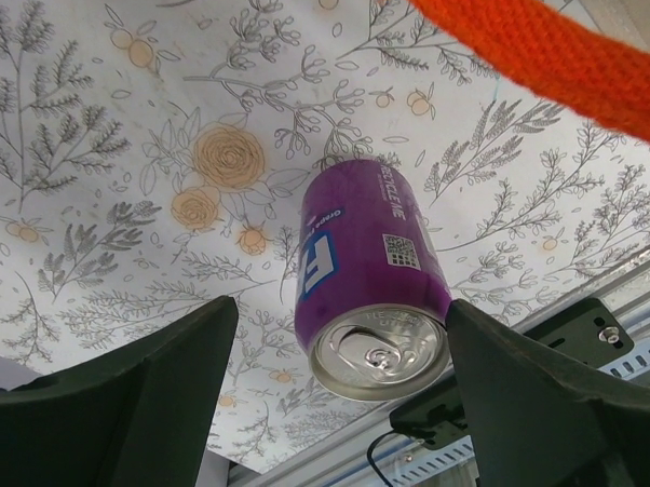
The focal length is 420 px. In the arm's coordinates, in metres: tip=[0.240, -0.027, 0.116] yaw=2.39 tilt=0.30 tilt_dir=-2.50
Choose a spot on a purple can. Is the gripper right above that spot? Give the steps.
Purple can: pixel (373, 292)
Where the gripper would land: (336, 265)
Gap right in the image ≈ 0.012 m
Gap up in the image ≈ 0.000 m
Image right, in the arm's axes = (cos(yaw), sin(yaw)) = (cos(2.39), sin(2.39)) = (-0.731, 0.683)
Image up, in the arm's axes = (-sin(yaw), cos(yaw)) = (-0.683, -0.731)
Move = gap right × image right + gap up × image up = 0.012 × (-0.731, 0.683) + 0.000 × (-0.683, -0.731) = (-0.009, 0.008) m
Goal = tip + move = (0.240, -0.027) + (-0.009, 0.008) = (0.231, -0.019) m
Length of the move = √((-0.009)² + 0.008²) = 0.012 m
Lined up (within 0.02 m)? 0.012 < 0.02, so yes
